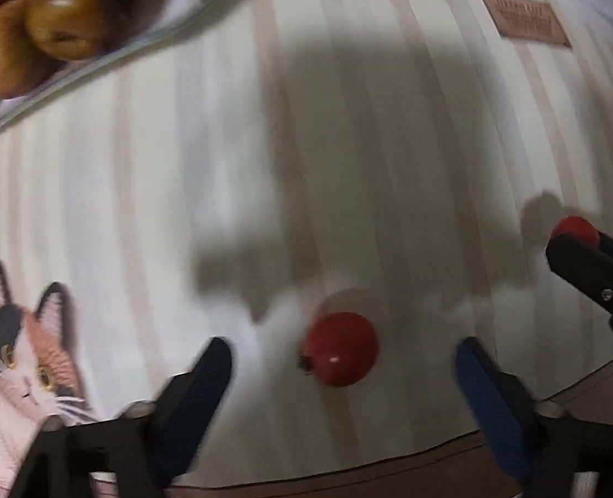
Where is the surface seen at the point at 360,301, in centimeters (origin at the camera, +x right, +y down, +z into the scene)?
(2.5, 2.4, 15.2)

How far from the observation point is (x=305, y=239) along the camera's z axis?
0.15 meters

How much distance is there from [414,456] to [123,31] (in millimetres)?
269

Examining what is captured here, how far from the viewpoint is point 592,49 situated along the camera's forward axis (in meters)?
0.16

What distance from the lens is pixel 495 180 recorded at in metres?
0.15

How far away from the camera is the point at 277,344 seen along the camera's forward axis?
0.15m

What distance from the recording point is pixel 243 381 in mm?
152

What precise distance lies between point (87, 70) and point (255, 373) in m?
0.18

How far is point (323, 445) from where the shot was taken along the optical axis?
15.1cm

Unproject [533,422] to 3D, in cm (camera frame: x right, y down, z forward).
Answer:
(5.4, 4.3, 6.1)

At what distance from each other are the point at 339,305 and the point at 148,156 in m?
0.12

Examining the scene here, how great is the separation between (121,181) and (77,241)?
42 mm

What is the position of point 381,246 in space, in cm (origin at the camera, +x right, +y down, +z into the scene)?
(3.4, -0.1, 15.3)

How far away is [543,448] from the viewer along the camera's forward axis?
5.3 cm

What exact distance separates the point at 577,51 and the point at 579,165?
0.323 feet

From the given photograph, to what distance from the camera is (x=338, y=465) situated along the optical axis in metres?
0.15

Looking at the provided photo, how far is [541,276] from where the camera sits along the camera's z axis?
15.3 centimetres

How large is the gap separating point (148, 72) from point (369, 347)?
0.591 feet
